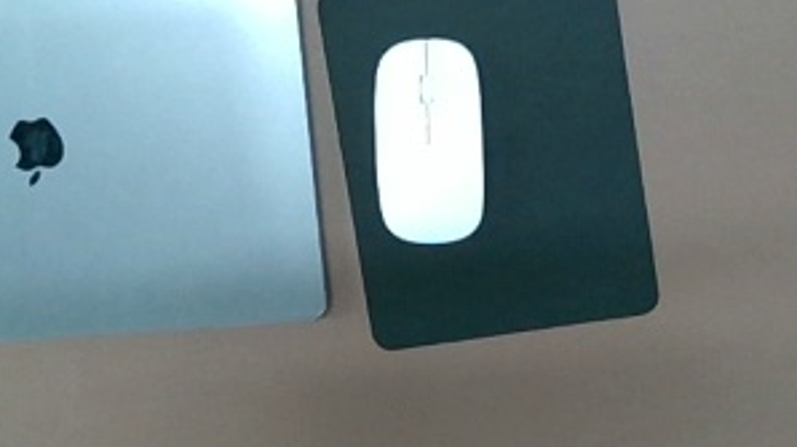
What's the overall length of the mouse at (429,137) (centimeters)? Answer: 11.2 centimeters
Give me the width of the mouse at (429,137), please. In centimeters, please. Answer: 5.8 centimeters
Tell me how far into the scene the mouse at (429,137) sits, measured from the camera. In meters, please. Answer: 0.566 meters
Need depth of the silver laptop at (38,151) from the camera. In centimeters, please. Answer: 57.8 centimeters
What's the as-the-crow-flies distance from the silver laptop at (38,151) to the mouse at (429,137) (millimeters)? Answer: 219 millimeters
